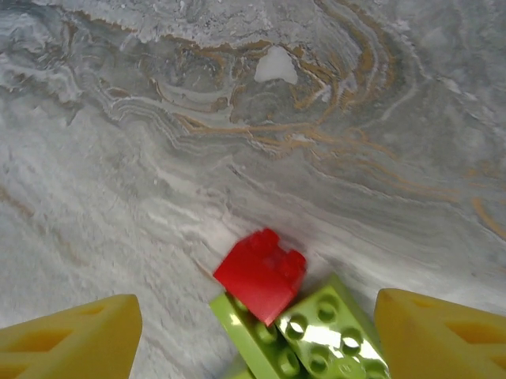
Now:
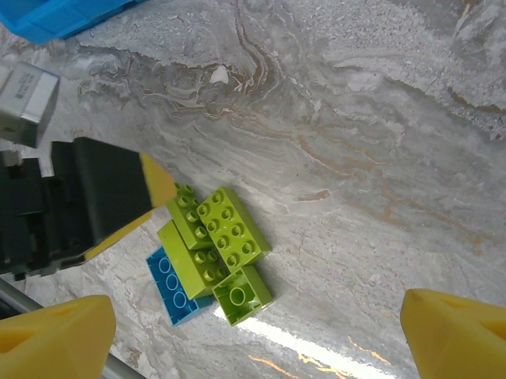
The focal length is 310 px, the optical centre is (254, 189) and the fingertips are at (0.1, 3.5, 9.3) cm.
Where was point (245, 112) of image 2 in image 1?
[344, 145]
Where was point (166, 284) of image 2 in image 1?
out of view
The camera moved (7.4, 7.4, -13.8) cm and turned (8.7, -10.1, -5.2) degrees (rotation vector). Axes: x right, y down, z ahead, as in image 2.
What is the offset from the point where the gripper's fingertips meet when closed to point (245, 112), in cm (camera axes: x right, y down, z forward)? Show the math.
In image 1: (344, 145)
Lens distortion: small
With the camera's turn undone = (344, 145) rotated by (-8.7, 10.1, 5.2) degrees = (408, 202)
Parallax in x = 408 - 245 = 163 px
Pixels from centre = 408 - 254 = 154 px
Depth = (focal length * move right - pixels from centre * move ahead) / parallax = (310 * 7.4 - 154 * (-13.8)) / 163 = (2294 - (-2125.2)) / 163 = 4419.2 / 163 = 27.1 cm
Right of the camera = (x - centre x) * depth / focal length = (245 - 254) * 27.1 / 310 = -0.8 cm
Down from the camera = (y - centre y) * depth / focal length = (112 - 189) * 27.1 / 310 = -6.7 cm
Offset = (right, down, depth) - fingertips = (-0.8, -6.7, 27.1) - (0.1, 3.5, 9.3) = (-0.9, -10.2, 17.8) cm
Would the fingertips close on that exact spot? no
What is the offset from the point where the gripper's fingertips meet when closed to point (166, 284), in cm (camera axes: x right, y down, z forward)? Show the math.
In image 1: out of view, so can't triangulate
Depth by eye ~ 26.3 cm
Right of the camera = (x - centre x) * depth / focal length = (166 - 254) * 26.3 / 310 = -7.5 cm
Down from the camera = (y - centre y) * depth / focal length = (284 - 189) * 26.3 / 310 = 8.1 cm
Offset = (right, down, depth) - fingertips = (-7.5, 8.1, 26.3) - (0.1, 3.5, 9.3) = (-7.6, 4.6, 17.0) cm
Would the fingertips close on that exact spot? no
